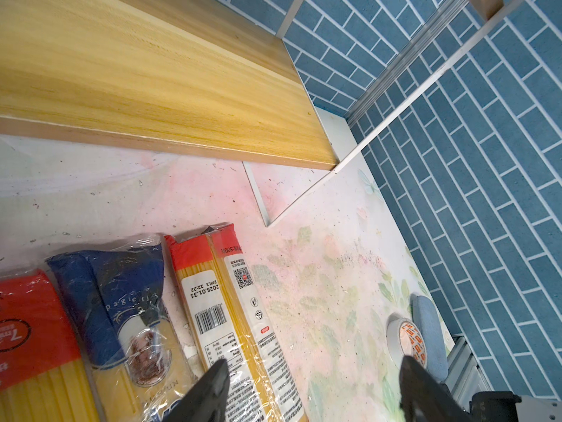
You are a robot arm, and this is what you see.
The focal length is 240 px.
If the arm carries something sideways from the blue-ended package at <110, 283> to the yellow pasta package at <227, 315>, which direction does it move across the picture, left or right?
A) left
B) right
B
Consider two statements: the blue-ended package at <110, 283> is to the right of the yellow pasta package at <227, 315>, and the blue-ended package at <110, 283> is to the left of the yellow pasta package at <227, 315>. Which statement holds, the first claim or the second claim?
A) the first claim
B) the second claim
B
